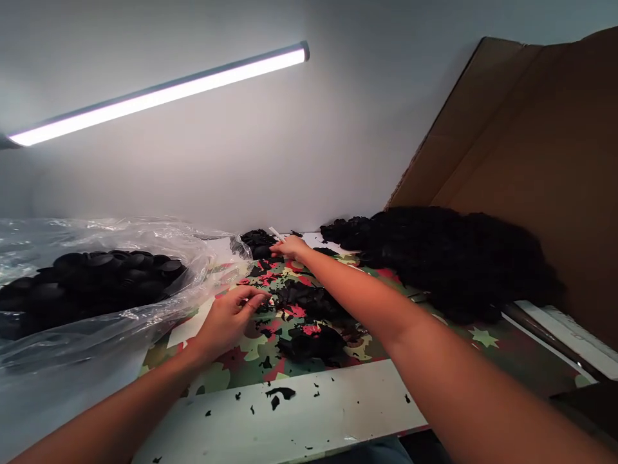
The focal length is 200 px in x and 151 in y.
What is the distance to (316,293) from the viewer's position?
38.2 cm

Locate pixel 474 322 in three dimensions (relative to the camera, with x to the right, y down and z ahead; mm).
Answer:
(293, 215, 408)

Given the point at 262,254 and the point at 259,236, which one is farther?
the point at 259,236

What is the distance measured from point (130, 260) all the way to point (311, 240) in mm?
428

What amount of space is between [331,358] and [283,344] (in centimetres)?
7.8

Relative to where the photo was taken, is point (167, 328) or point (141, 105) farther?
point (167, 328)

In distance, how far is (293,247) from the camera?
1.402 feet

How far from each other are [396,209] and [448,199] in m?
0.126

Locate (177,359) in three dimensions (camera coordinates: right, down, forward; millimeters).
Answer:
(-159, 205, 230)

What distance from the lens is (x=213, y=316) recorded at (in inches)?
10.52

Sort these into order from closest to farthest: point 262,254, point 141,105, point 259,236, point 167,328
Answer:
point 141,105 → point 167,328 → point 262,254 → point 259,236

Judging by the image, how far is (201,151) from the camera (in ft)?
1.808

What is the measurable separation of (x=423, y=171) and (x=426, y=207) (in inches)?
5.62

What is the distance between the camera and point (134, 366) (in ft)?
0.841

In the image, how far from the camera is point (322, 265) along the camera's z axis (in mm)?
355

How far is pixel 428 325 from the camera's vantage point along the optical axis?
234mm

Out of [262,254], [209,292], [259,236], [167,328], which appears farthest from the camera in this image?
[259,236]

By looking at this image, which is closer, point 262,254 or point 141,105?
point 141,105

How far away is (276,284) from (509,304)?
44.5 cm

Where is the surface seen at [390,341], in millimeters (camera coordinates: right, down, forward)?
(92, 168, 250)

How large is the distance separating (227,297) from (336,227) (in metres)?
0.372

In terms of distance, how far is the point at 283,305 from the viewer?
14.96 inches

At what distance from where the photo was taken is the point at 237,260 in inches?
18.53
